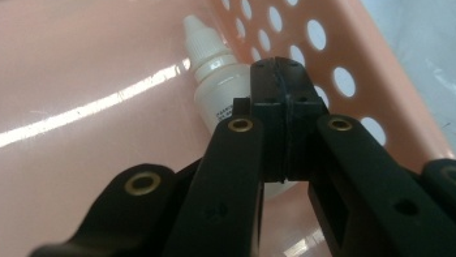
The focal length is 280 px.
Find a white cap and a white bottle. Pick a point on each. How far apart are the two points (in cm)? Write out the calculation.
White cap: pixel (206, 47), depth ≈ 11.8 cm
White bottle: pixel (222, 75), depth ≈ 11.2 cm
Gap across the image ≈ 1.4 cm
Depth gap = 11.8 − 11.2 = 0.6 cm
Distance = √(gap across the image² + depth gap²) = √(1.4² + 0.6²) = 1.5 cm
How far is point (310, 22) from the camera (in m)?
0.079
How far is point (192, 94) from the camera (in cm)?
13.6
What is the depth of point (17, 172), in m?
0.116
